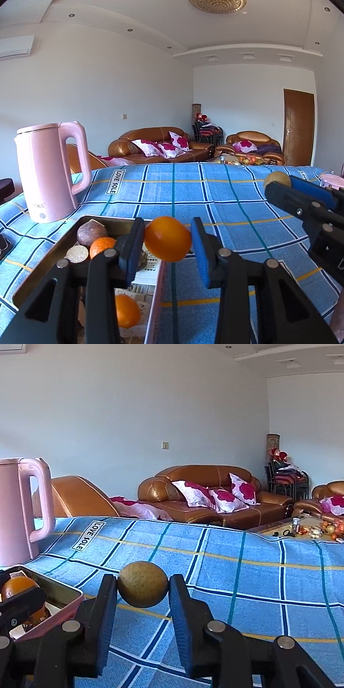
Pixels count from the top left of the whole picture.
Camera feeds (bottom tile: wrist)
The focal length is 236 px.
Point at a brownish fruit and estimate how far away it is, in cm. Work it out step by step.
Pixel: (143, 588)
Edge pixels: (142, 560), (142, 607)
Size in pixels = 607 - 560 = 47 px
Real size ≈ 2.4 cm
Depth = focal length × real size / size in pixels = 236 × 2.4 / 47 = 12.1 cm
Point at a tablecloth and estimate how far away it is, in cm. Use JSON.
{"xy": [271, 601], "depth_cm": 28.9}
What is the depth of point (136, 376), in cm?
242.3
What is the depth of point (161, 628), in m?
0.260
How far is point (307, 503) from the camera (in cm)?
266.4
